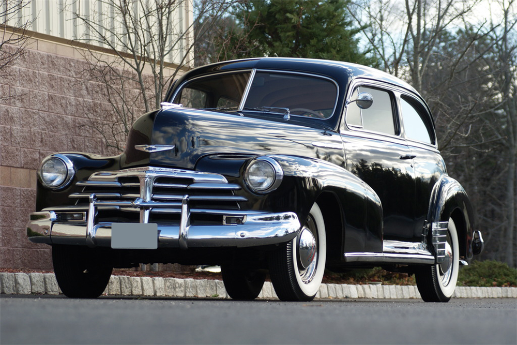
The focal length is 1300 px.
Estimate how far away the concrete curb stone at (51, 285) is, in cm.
1265.2
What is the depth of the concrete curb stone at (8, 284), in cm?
1226.0
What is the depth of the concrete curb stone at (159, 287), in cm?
1313.1
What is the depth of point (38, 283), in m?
12.490
